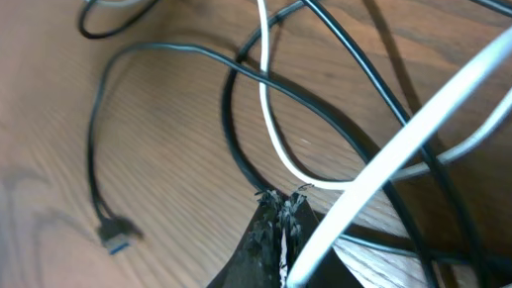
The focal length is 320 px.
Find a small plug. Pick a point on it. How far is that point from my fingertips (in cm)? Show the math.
Where the fingertips would meet: pixel (275, 226), depth ≈ 9.5 cm
Small plug: pixel (117, 229), depth ≈ 22.1 cm
Ahead = object depth - fingertip depth = 22.1 - 9.5 = 12.6 cm
Right of the fingertips ≈ -11.0 cm
Down from the fingertips ≈ 4.9 cm
Total distance = √(ahead² + right² + down²) = √(12.6² + (-11.0)² + 4.9²) = 17.4 cm
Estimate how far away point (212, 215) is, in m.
0.18
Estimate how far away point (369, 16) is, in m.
0.16
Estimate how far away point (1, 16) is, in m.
0.52
